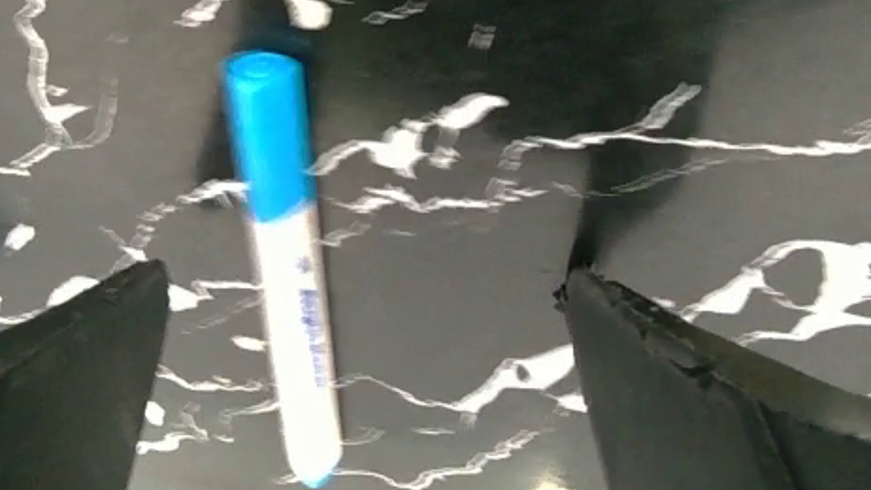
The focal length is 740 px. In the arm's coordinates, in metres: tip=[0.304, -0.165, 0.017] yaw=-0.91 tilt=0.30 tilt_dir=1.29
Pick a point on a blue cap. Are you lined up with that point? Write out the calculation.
Blue cap: pixel (268, 136)
Where the gripper would land: (378, 255)
Offset right in the image ≈ -0.019 m
Offset up in the image ≈ 0.033 m
Image right, in the arm's axes = (cos(yaw), sin(yaw)) = (cos(-0.91), sin(-0.91)) = (0.614, -0.790)
Image up, in the arm's axes = (-sin(yaw), cos(yaw)) = (0.790, 0.614)
Move = offset right · image right + offset up · image up = -0.019 · (0.614, -0.790) + 0.033 · (0.790, 0.614) = (0.014, 0.035) m
New position = tip + move = (0.304, -0.165) + (0.014, 0.035) = (0.318, -0.130) m
Distance to move = √(0.014² + 0.035²) = 0.038 m
Lined up (within 0.02 m)? 0.038 ≥ 0.02, so no
